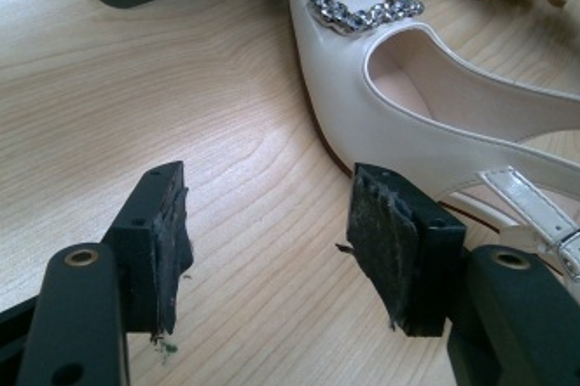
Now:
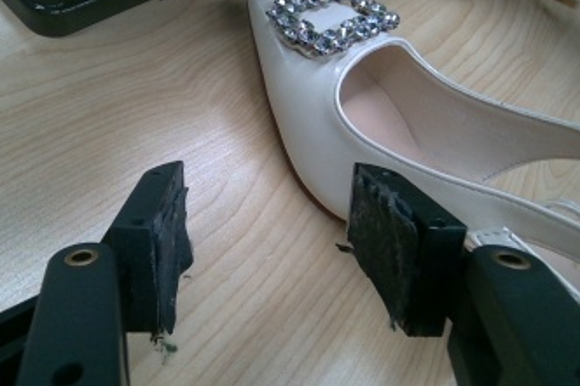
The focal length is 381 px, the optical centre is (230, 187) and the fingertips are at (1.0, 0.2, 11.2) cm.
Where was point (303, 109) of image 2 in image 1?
[334, 78]
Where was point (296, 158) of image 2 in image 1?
[325, 123]
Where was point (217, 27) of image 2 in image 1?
[259, 12]
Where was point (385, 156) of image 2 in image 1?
[407, 115]
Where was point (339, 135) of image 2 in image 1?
[366, 99]
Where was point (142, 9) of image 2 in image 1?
out of view
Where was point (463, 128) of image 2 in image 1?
[479, 107]
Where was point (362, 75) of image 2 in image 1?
[387, 60]
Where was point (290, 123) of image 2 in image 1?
[321, 91]
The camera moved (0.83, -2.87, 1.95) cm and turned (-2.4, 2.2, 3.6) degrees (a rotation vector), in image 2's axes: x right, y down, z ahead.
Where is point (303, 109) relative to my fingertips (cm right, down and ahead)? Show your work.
Same point in image 1: (334, 78)
Lens distortion: small
With the camera's turn undone = (334, 78) rotated by (2.4, -2.2, -3.6) degrees = (312, 56)
Parallax in y = 56 − 109 = -53 px
Pixels from centre = 56 − 187 = -131 px
Depth = (focal length × move down − pixels from centre × move ahead) / parallax = (381 × (-2.87) − (-131) × 1.95) / (-53) = (-1093.47 − (-255.45)) / (-53) = -838.02 / (-53) = 15.8 cm
Right of the camera = (x − centre x) × depth / focal length = (303 − 230) × 15.8 / 381 = 3.0 cm
Down from the camera = (y − centre y) × depth / focal length = (109 − 187) × 15.8 / 381 = -3.2 cm
Offset = (right, down, depth) − fingertips = (3.0, -3.2, 15.8) − (1.0, 0.2, 11.2) = (2.0, -3.4, 4.6) cm
Between the fingers? no
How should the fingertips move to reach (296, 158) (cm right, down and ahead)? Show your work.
Same point in image 1: (325, 123)
Lens distortion: small
With the camera's turn undone = (325, 123) rotated by (2.4, -2.2, -3.6) degrees = (306, 102)
Parallax in y = 102 − 158 = -56 px
Pixels from centre = 102 − 187 = -85 px
Depth = (focal length × move down − pixels from centre × move ahead) / parallax = (381 × (-2.87) − (-85) × 1.95) / (-56) = (-1093.47 − (-165.75)) / (-56) = -927.72 / (-56) = 16.6 cm
Right of the camera = (x − centre x) × depth / focal length = (296 − 230) × 16.6 / 381 = 2.9 cm
Down from the camera = (y − centre y) × depth / focal length = (158 − 187) × 16.6 / 381 = -1.3 cm
Offset = (right, down, depth) − fingertips = (2.9, -1.3, 16.6) − (1.0, 0.2, 11.2) = (1.9, -1.5, 5.4) cm
Between the fingers? no
